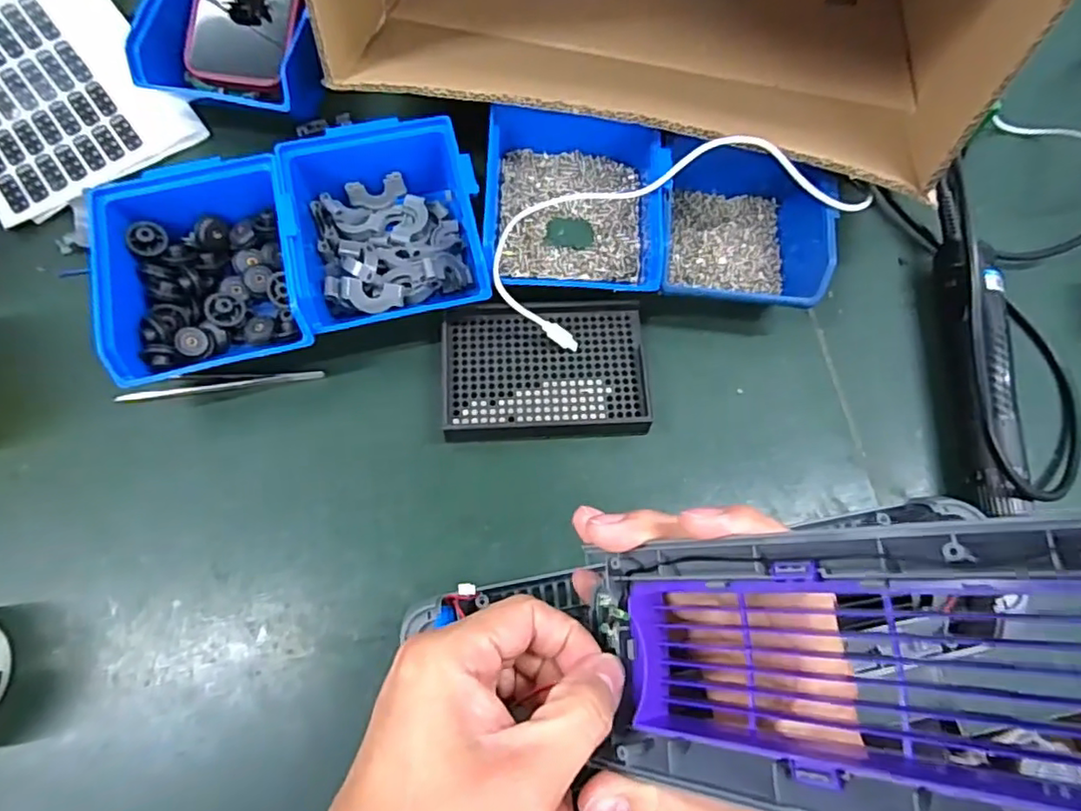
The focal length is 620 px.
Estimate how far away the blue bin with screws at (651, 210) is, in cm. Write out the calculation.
Endpoints: (484, 199), (664, 199)
Actual size ≈ 12.3 cm
Apparent size = 664 - 484 = 180 px
Depth = focal length · actual size / apparent size = 620 · 12.3 / 180 = 42.4 cm
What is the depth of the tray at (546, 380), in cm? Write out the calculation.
Endpoints: (440, 374), (646, 369)
Actual size ≈ 13.7 cm
Apparent size = √((646 - 440)² + (374 - 369)²) = 206 px
Depth = focal length · actual size / apparent size = 620 · 13.7 / 206 = 41.2 cm
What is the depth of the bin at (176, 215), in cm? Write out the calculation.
Endpoints: (90, 289), (293, 248)
Actual size ≈ 13.5 cm
Apparent size = √((293 - 90)² + (289 - 248)²) = 207 px
Depth = focal length · actual size / apparent size = 620 · 13.5 / 207 = 40.4 cm
